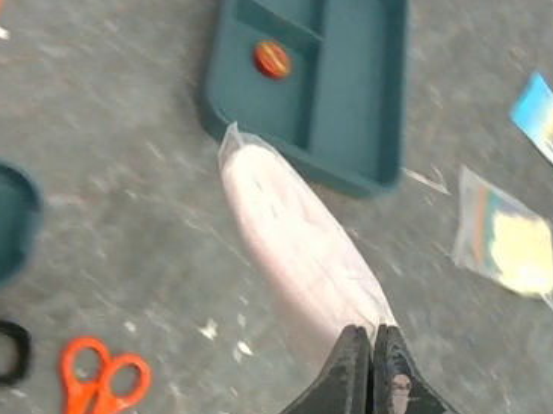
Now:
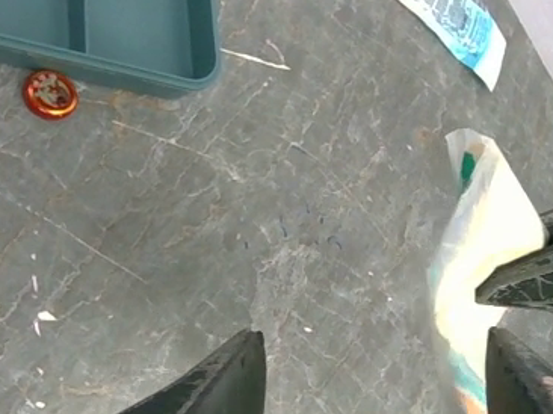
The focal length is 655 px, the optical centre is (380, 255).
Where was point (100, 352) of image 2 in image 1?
[278, 388]
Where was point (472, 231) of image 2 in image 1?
moved
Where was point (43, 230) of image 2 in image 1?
[254, 282]
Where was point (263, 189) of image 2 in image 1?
[416, 284]
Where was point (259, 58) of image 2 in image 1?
[426, 180]
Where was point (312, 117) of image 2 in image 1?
[460, 233]
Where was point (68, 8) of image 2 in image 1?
[298, 121]
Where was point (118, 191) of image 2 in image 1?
hidden
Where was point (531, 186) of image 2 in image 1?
out of view
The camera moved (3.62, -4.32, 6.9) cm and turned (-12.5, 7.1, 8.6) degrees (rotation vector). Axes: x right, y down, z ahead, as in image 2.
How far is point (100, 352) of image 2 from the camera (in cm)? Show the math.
Same point in image 1: (278, 388)
Lens distortion: small
With the camera's turn undone = (278, 388) rotated by (12.5, -7.1, -8.6) degrees = (207, 265)
Shift in x = 207 − 100 = 107 px
Pixels from centre = 207 − 380 = -173 px
Depth = (focal length × move right − pixels from centre × move ahead) ÷ shift = (655 × 3.62 − (-173) × 6.9) ÷ 107 = (2371.1 − (-1193.7)) ÷ 107 = 3564.8 ÷ 107 = 33.3 cm
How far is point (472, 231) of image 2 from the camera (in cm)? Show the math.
Same point in image 1: it moved, so can't triangulate
Depth ≈ 17.8 cm
